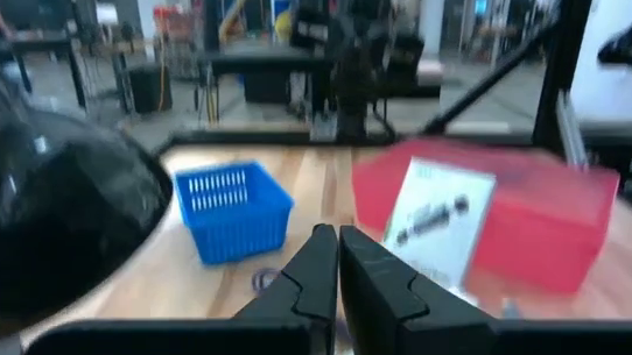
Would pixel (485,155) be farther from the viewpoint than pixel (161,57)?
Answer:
No
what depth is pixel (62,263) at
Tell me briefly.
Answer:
The picture puts pixel (62,263) at a depth of 16.2 cm.
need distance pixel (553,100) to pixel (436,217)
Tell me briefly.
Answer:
The distance of pixel (553,100) from pixel (436,217) is about 50.7 cm.
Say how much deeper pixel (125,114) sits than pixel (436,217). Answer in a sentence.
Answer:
Taking pixel (436,217) as the reference, pixel (125,114) is farther away by 290.4 cm.
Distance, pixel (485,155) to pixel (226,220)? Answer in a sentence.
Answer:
Measured in 3D, the distance from pixel (485,155) to pixel (226,220) is 33.2 cm.
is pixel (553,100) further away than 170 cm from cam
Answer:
No
